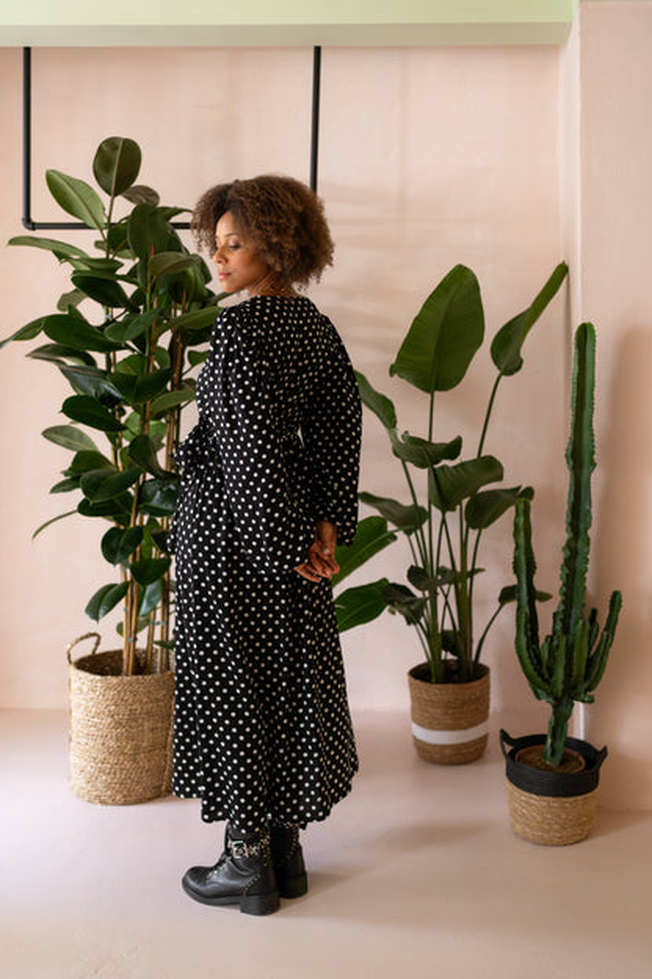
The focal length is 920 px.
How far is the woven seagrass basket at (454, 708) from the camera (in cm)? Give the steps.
Endpoints: (426, 663), (426, 762)
True size ~ 29.2 cm
Apparent size = 762 - 663 = 99 px
Distance = focal length * true size / apparent size = 920 * 29.2 / 99 = 271.4 cm
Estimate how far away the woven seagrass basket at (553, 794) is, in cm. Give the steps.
Endpoints: (543, 734), (543, 846)
True size ~ 26.8 cm
Apparent size = 846 - 734 = 112 px
Distance = focal length * true size / apparent size = 920 * 26.8 / 112 = 220.1 cm
